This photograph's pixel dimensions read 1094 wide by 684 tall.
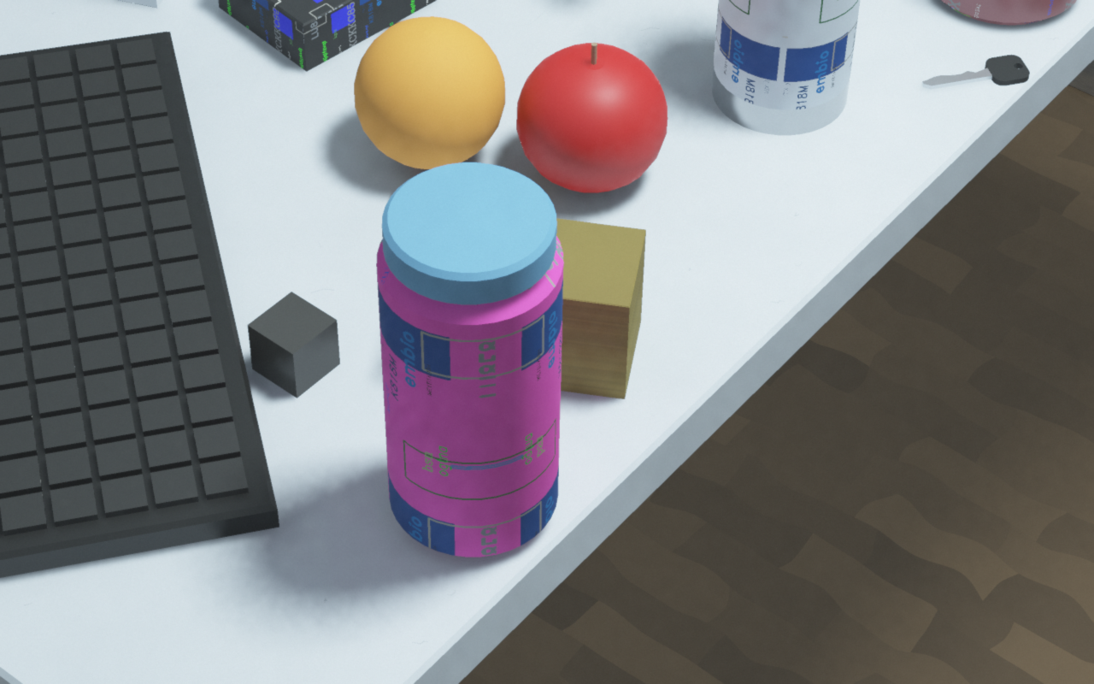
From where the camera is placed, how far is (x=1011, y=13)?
111.8cm

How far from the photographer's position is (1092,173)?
7.549ft

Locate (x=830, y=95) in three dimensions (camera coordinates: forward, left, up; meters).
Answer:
(1.064, -0.128, 0.111)

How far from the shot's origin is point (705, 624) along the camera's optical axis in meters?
1.908

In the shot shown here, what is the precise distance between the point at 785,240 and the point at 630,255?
0.110 metres

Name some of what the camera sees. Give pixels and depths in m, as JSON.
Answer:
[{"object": "keyboard", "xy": [114, 318], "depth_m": 0.960}, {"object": "jar", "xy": [471, 357], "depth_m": 0.812}]

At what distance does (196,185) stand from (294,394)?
123mm

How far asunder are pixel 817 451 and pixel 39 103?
43.44 inches

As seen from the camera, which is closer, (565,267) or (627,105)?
(565,267)

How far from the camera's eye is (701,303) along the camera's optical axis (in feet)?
3.261

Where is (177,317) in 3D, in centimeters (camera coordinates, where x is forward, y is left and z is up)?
(96.1, 15.0, 1.0)

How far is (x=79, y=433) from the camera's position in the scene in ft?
3.004

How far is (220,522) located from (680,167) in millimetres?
285

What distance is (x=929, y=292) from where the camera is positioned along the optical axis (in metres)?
2.181

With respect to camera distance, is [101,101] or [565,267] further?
[101,101]

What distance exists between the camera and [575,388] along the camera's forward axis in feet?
3.132

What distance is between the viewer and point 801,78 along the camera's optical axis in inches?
41.27

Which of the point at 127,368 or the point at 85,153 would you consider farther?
the point at 85,153
